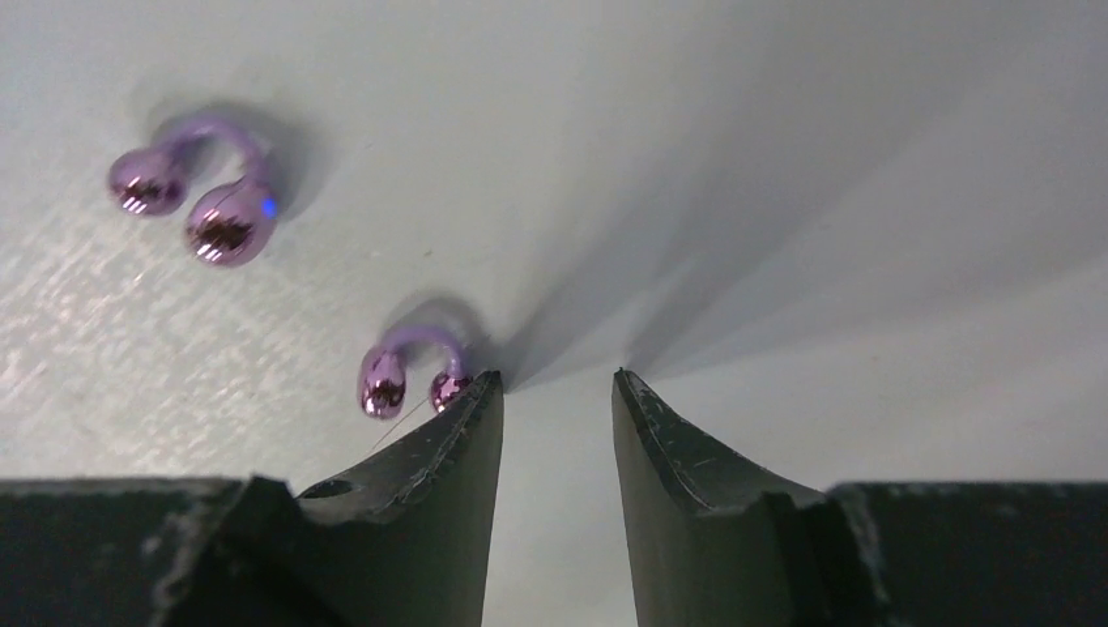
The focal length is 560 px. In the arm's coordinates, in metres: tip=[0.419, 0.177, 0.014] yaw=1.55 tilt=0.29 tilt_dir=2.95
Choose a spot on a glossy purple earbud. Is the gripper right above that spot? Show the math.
Glossy purple earbud: at (229, 227)
Going straight down, the gripper lands at: (556, 377)
Offset right in the picture ~ -0.063 m
Offset up in the picture ~ 0.052 m
Picture right, in the arm's axes = (cos(yaw), sin(yaw)) = (cos(1.55), sin(1.55)) = (0.021, 1.000)
Picture up, in the arm's axes = (-sin(yaw), cos(yaw)) = (-1.000, 0.021)
Move = offset right * picture right + offset up * picture up = -0.063 * (0.021, 1.000) + 0.052 * (-1.000, 0.021) = (-0.053, -0.062) m
Goal = tip + move = (0.419, 0.177) + (-0.053, -0.062) = (0.366, 0.115) m
Distance to move = sqrt((-0.053)**2 + (-0.062)**2) = 0.082 m
Lined up (within 0.02 m)? 0.082 >= 0.02, so no
